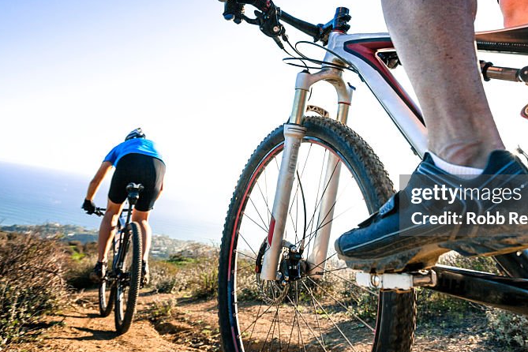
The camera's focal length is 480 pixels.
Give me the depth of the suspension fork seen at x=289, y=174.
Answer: The camera is 103.7 cm from the suspension fork seen at x=289, y=174.
